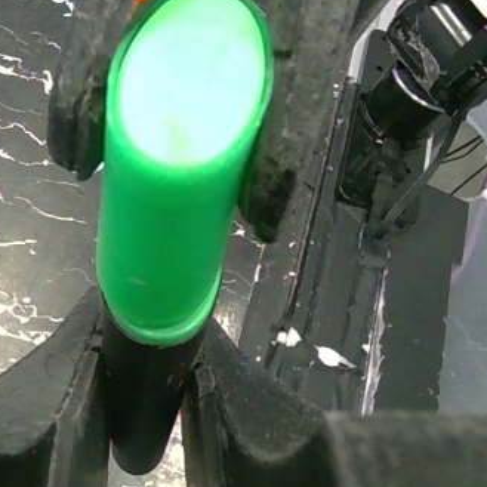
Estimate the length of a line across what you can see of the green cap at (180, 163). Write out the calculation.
Physical size ~ 1.4 cm
Endpoints: (105, 143), (241, 179)
Size in pixels = sqrt((241 - 105)**2 + (179 - 143)**2) = 141 px
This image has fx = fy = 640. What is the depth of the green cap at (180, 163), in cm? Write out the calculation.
Depth = focal length * physical size / size in pixels = 640 * 1.4 / 141 = 6.4 cm
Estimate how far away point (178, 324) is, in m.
0.09
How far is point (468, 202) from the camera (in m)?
0.55
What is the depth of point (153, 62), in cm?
6.4
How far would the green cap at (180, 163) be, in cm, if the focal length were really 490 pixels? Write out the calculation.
Depth = focal length * physical size / size in pixels = 490 * 1.4 / 141 = 4.9 cm
